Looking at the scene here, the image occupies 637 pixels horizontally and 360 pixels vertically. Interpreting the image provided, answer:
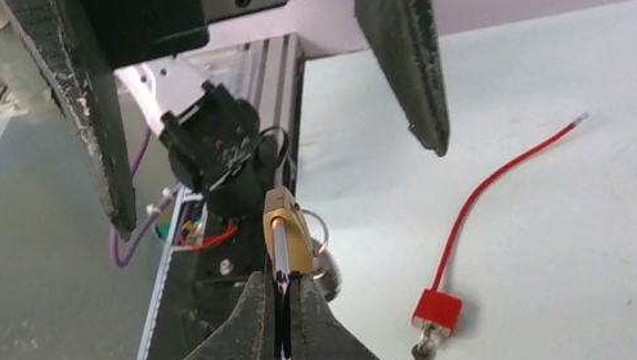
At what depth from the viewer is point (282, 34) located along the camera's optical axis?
2.664 feet

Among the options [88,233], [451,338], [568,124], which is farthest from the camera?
[88,233]

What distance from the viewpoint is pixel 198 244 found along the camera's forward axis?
57.3cm

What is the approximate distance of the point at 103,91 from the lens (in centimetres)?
15.9

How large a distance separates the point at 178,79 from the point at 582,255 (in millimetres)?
381

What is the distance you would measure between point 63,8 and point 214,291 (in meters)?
0.421

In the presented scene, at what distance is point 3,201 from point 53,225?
11.6cm

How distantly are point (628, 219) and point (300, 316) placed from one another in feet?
1.553

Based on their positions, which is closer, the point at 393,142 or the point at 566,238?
the point at 566,238

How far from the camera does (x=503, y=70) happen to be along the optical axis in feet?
2.154

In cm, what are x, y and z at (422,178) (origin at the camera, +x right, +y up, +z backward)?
(10.6, 0.1, -57.8)

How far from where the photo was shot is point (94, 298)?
57.0cm

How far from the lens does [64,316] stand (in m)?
0.564

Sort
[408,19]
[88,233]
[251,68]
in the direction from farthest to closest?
[251,68] → [88,233] → [408,19]

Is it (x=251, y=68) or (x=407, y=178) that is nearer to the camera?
(x=407, y=178)

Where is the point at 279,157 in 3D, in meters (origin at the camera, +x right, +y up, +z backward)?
(-0.045, 0.025, -0.631)

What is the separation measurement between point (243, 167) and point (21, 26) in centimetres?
40.5

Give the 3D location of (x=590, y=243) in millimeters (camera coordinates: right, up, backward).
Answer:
(233, -55, -485)

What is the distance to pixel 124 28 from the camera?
0.191 meters

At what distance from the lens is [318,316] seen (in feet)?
0.343

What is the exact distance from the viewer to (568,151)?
55.7 cm

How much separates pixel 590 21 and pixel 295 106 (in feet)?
1.183

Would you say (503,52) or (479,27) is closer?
(503,52)
